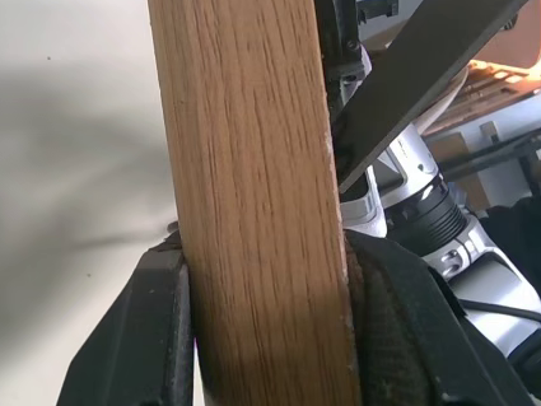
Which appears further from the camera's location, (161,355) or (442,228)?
(442,228)

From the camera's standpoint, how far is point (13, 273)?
0.697 feet

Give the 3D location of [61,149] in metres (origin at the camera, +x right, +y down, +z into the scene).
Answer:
(-0.116, -0.030, 0.270)

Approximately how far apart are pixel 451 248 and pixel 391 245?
237mm

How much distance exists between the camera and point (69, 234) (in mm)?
252

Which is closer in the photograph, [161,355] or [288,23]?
[161,355]

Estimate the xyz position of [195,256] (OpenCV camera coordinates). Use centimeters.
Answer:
(-1.3, 0.9, 8.2)

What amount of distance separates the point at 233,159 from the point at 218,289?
0.069 feet

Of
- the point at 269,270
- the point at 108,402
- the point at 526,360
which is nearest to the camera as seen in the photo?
the point at 108,402

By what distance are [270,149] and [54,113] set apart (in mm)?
231

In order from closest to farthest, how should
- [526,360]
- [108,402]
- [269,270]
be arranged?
[108,402] < [269,270] < [526,360]

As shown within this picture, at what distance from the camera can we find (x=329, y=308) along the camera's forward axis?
0.259 feet

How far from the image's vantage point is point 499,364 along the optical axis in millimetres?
64

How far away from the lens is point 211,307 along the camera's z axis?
3.14 inches

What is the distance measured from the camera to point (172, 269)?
81mm

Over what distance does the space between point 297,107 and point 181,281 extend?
0.034 meters

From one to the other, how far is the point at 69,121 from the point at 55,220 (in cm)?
6.8

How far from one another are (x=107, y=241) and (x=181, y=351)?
22.3 cm

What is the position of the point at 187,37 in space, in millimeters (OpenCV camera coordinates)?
(-14, -28, 84)

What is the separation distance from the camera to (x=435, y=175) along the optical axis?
0.984ft

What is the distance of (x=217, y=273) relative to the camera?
7.9cm

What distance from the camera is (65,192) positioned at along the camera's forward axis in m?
0.260

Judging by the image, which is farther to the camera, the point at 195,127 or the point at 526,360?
the point at 526,360
